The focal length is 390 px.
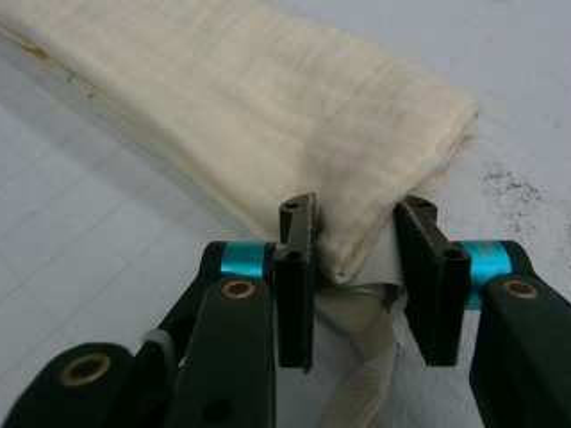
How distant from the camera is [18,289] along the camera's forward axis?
11.8cm

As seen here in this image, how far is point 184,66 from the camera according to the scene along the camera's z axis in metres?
0.140

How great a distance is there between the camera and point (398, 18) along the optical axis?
0.165m

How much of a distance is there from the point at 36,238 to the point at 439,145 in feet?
0.401

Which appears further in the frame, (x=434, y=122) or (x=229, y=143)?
(x=229, y=143)

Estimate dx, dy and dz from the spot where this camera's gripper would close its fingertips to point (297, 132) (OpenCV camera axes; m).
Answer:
(-0.014, -0.030, 0.002)

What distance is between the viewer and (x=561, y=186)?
4.55 inches

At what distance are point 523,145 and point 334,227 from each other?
0.081 metres

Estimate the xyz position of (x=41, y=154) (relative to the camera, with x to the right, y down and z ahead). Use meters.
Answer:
(-0.086, -0.021, 0.144)

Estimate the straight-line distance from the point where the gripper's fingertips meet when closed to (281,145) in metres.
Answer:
0.032

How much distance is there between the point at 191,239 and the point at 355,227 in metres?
0.054

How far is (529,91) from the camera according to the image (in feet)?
0.449

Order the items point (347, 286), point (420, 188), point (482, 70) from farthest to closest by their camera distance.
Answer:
point (482, 70), point (420, 188), point (347, 286)

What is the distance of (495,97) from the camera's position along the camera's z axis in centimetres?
13.7

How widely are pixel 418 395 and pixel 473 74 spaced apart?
0.118 meters

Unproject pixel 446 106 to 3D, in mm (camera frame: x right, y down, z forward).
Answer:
(42, -28, 97)

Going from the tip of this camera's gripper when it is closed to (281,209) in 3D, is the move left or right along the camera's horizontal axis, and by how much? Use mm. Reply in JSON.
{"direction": "left", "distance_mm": 18}

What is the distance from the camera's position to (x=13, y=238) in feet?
0.416

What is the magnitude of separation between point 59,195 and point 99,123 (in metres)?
0.032

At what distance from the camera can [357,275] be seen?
8.8 centimetres

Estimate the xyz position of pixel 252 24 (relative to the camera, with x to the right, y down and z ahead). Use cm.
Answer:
(-1.2, -7.1, 14.6)

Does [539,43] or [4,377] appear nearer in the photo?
[4,377]

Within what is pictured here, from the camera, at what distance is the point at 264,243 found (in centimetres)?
8.2

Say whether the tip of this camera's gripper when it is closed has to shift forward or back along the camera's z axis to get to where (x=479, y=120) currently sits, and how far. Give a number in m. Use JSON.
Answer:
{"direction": "forward", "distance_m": 0.021}

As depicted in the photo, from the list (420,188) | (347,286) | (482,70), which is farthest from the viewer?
(482,70)

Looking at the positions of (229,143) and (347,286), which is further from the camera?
(229,143)

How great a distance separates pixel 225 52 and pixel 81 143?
0.062 meters
